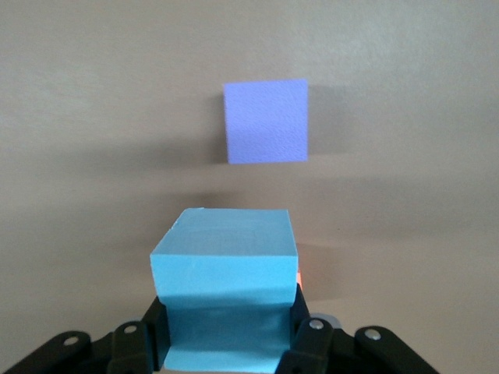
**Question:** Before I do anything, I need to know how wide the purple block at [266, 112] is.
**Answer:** Edge to edge, the purple block at [266, 112] spans 57 millimetres.

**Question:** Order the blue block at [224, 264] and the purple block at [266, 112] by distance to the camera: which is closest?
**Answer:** Between the blue block at [224, 264] and the purple block at [266, 112], the one closer to the camera is the blue block.

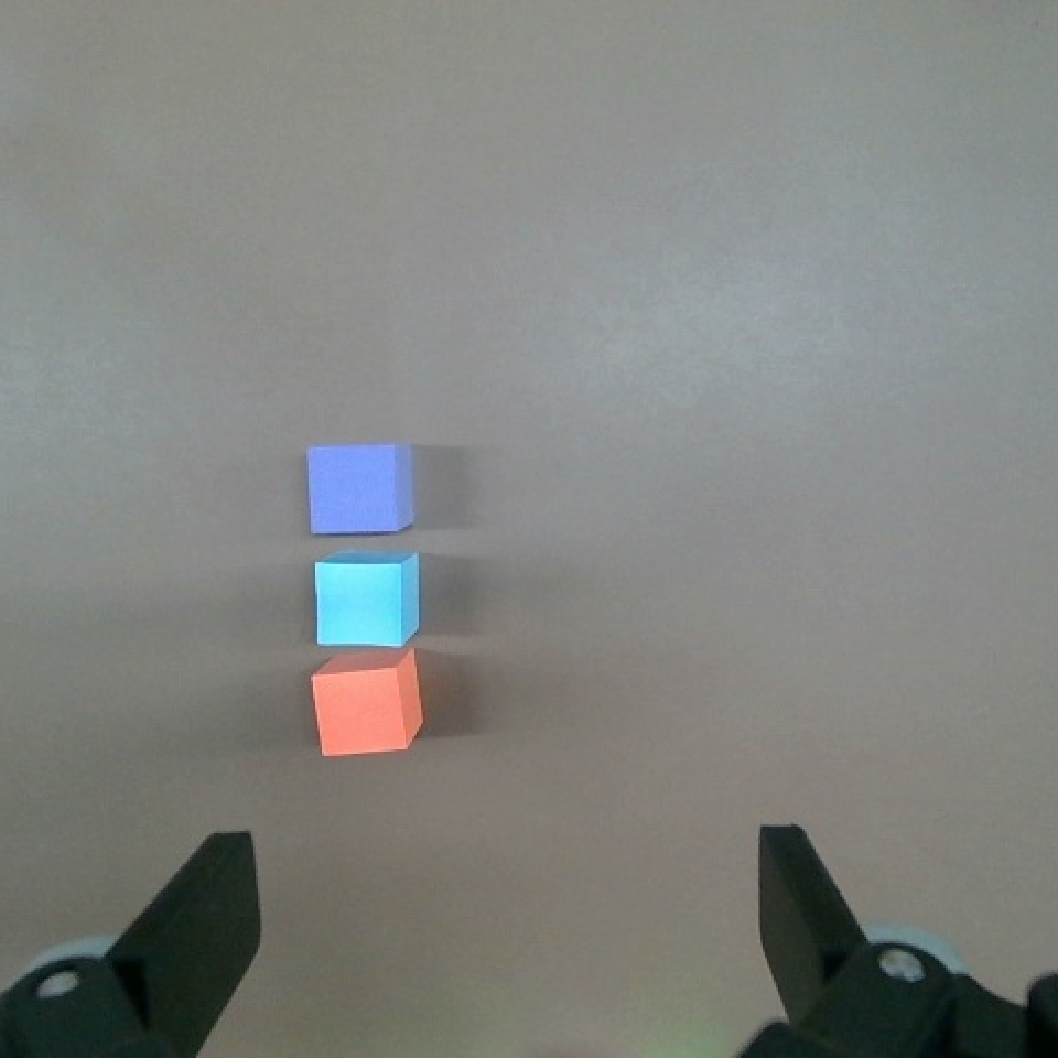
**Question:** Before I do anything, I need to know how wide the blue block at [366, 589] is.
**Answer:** Edge to edge, the blue block at [366, 589] spans 69 millimetres.

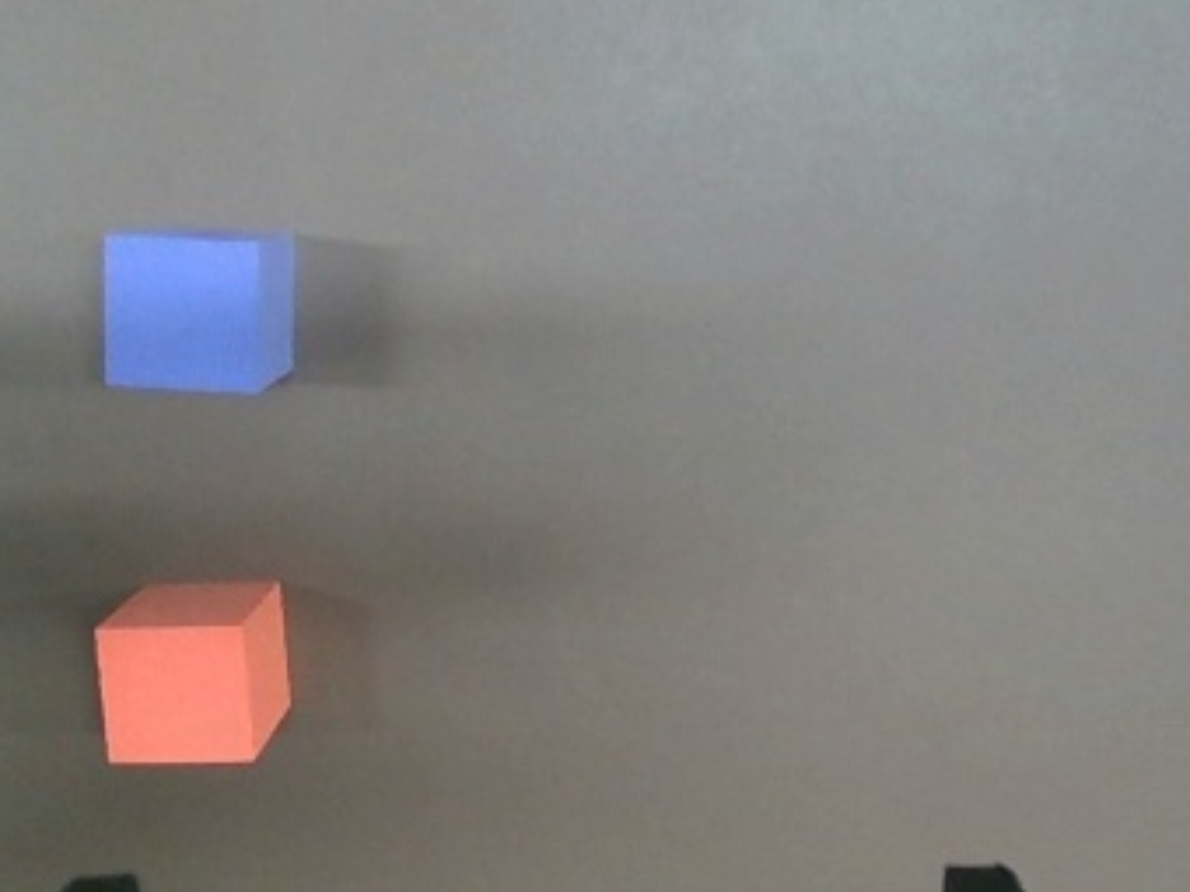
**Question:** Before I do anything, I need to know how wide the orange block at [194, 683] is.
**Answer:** Edge to edge, the orange block at [194, 683] spans 75 millimetres.

